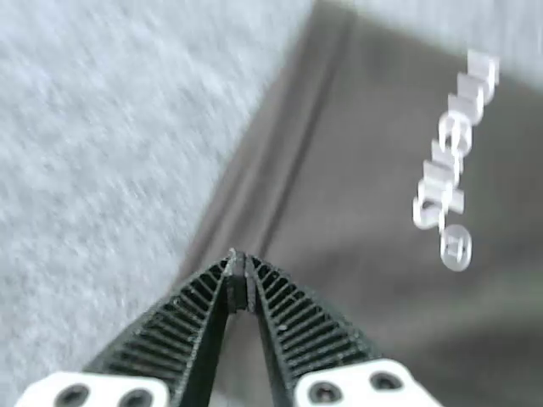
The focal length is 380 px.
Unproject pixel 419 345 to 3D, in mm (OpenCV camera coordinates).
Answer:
(63, 59, 156)

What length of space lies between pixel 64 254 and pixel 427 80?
17.8cm

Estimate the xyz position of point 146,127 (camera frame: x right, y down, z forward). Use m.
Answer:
(-0.053, -0.033, 0.177)

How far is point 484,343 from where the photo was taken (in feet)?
0.51

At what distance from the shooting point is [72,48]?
0.607 ft

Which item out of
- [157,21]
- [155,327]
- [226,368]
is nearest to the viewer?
[155,327]

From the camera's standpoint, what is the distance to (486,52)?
6.79 inches

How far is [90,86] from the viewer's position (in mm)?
182

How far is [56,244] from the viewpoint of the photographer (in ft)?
0.56

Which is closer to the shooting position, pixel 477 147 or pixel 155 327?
pixel 155 327

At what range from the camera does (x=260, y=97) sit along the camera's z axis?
0.18 m

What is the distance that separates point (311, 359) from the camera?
83 mm

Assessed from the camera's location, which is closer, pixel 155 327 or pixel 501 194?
pixel 155 327

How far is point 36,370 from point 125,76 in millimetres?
135

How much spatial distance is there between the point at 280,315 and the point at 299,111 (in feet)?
0.34

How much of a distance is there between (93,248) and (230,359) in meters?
0.08

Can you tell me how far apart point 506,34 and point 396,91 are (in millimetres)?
56

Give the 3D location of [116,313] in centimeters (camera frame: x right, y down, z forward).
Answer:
(-6.2, 4.8, 16.6)

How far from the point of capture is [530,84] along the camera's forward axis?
0.17 m

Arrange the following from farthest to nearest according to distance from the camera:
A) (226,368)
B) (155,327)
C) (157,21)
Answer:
(157,21), (226,368), (155,327)

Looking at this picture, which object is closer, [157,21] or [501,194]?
[501,194]

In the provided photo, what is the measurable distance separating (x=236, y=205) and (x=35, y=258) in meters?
0.09

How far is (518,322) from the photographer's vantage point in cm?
15.5
